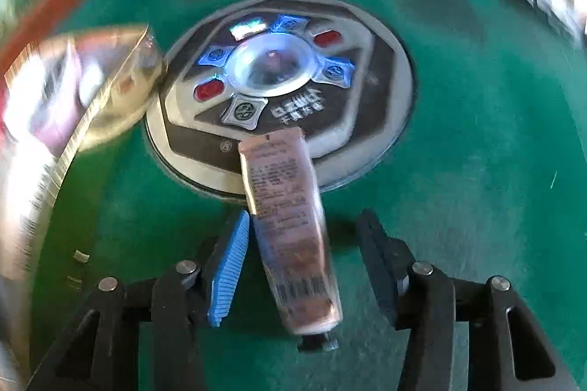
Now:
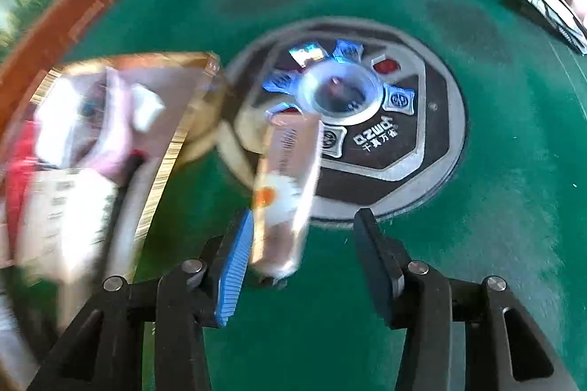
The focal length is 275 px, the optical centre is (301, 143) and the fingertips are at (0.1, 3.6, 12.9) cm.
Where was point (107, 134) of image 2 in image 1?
[58, 109]
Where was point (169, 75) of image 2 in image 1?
[116, 52]
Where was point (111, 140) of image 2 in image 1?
[60, 114]
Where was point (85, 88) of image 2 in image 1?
[50, 67]
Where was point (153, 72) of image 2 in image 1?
[105, 49]
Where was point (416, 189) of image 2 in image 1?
[336, 168]
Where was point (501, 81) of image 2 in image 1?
[464, 58]
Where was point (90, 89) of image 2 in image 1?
[53, 67]
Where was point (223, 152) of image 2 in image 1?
[149, 124]
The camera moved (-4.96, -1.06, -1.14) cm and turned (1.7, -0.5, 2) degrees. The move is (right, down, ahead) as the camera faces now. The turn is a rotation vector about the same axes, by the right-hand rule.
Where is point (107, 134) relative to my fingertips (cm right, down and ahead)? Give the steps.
Same point in image 1: (58, 109)
Lens distortion: too large to triangulate
Estimated depth: about 15.5 cm
Right of the camera: about -13.4 cm
Down from the camera: about -0.6 cm
From the fingertips = (right, down, depth) - fingertips = (-13.4, -0.6, 15.5) - (0.1, 3.6, 12.9) = (-13.5, -4.2, 2.6) cm
Between the fingers? no
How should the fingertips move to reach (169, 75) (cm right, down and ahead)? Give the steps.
Same point in image 1: (116, 52)
Lens distortion: too large to triangulate
Estimated depth: about 18.5 cm
Right of the camera: about -9.9 cm
Down from the camera: about -5.1 cm
From the fingertips = (right, down, depth) - fingertips = (-9.9, -5.1, 18.5) - (0.1, 3.6, 12.9) = (-10.0, -8.7, 5.6) cm
Between the fingers? no
